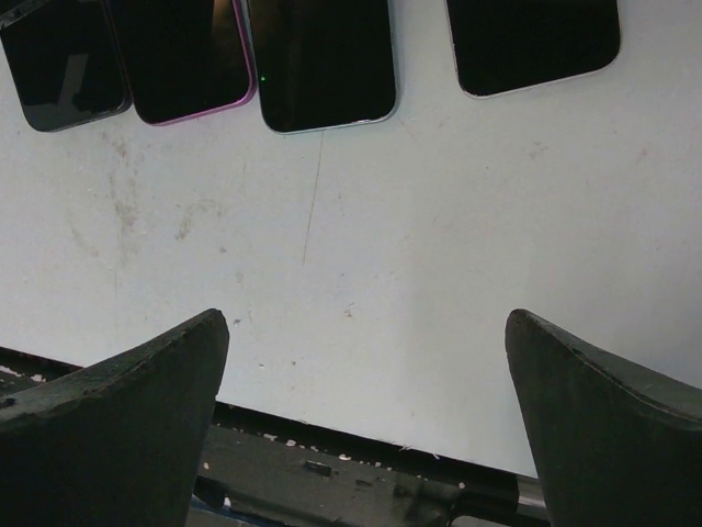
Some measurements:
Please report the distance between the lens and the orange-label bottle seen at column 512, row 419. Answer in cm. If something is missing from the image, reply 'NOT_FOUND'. NOT_FOUND
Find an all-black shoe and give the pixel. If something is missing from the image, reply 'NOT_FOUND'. NOT_FOUND
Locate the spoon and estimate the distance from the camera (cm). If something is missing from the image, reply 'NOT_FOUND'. NOT_FOUND
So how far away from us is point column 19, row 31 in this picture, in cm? Approximately 26.7 centimetres
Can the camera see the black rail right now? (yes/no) Yes
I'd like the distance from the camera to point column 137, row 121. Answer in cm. Approximately 26.6 centimetres
